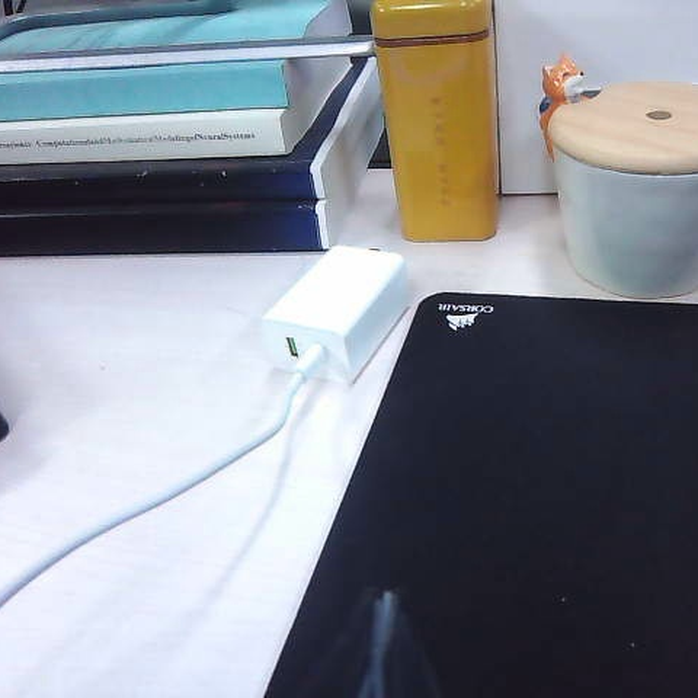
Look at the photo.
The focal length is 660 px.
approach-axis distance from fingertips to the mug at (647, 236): 23.4 centimetres
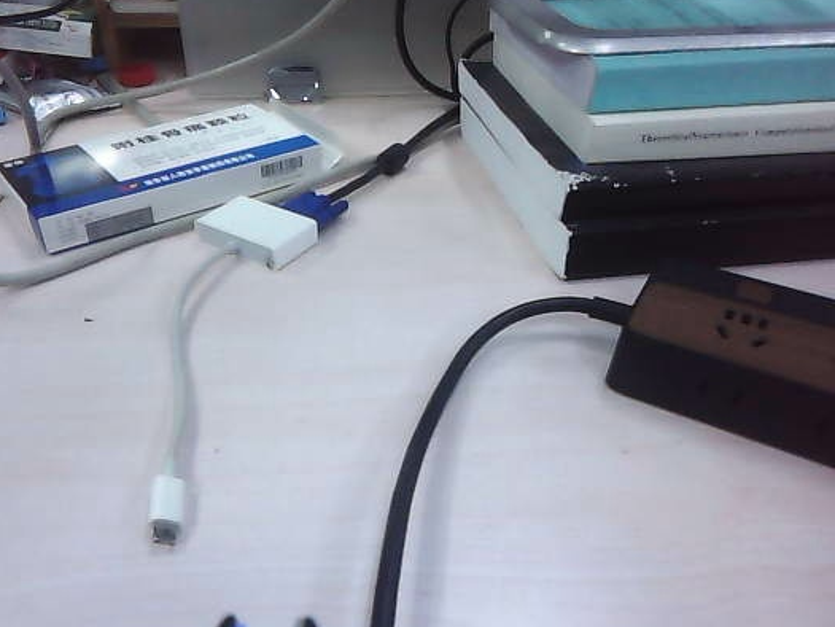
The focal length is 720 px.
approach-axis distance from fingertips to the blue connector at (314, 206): 35.0 centimetres
